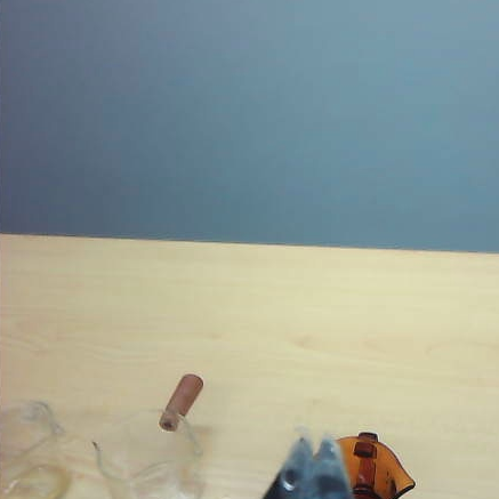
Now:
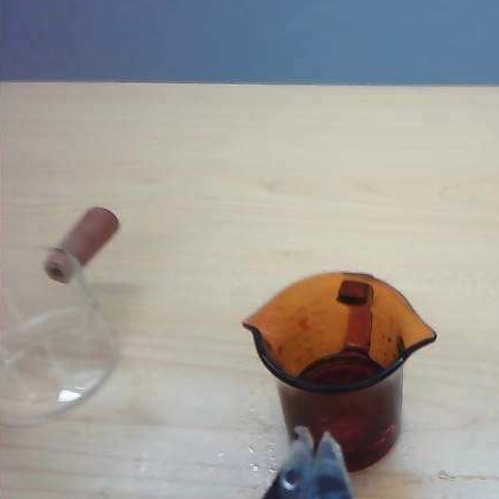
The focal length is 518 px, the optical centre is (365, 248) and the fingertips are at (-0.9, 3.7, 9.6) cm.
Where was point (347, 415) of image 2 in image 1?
out of view
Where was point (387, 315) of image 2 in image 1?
[385, 466]
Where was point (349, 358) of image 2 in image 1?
[360, 491]
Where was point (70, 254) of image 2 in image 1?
[178, 412]
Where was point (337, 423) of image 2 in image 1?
out of view
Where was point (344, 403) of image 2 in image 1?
out of view
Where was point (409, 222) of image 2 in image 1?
[402, 377]
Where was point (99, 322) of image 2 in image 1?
[189, 457]
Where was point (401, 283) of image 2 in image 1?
[397, 429]
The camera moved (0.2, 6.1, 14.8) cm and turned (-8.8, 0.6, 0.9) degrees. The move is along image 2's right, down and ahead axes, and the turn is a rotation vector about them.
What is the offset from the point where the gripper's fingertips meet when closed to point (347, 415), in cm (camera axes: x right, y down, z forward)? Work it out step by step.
In image 1: out of view, so can't triangulate
Depth ≈ 18.2 cm
Right of the camera = (x - centre x) * depth / focal length = (347 - 365) * 18.2 / 518 = -0.6 cm
Down from the camera = (y - centre y) * depth / focal length = (415 - 248) * 18.2 / 518 = 5.9 cm
From the fingertips = (right, down, depth) - fingertips = (-0.6, 5.9, 18.2) - (-0.9, 3.7, 9.6) = (0.3, 2.2, 8.6) cm
Between the fingers? no
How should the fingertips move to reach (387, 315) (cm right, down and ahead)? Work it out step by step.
In image 1: (385, 466)
Lens distortion: small
Without the rotation = (385, 466) rotated by (8.8, -0.6, -0.9) degrees = (381, 377)
Parallax in y = 377 - 315 = 62 px
Pixels from centre = 377 - 248 = 129 px
Depth = (focal length * move down - pixels from centre * move ahead) / parallax = (518 * 6.1 - 129 * 14.8) / 62 = (3159.8 - 1909.2) / 62 = 1250.6 / 62 = 20.2 cm
Right of the camera = (x - centre x) * depth / focal length = (387 - 365) * 20.2 / 518 = 0.9 cm
Down from the camera = (y - centre y) * depth / focal length = (315 - 248) * 20.2 / 518 = 2.6 cm
From the fingertips = (right, down, depth) - fingertips = (0.9, 2.6, 20.2) - (-0.9, 3.7, 9.6) = (1.8, -1.1, 10.6) cm
Between the fingers? no
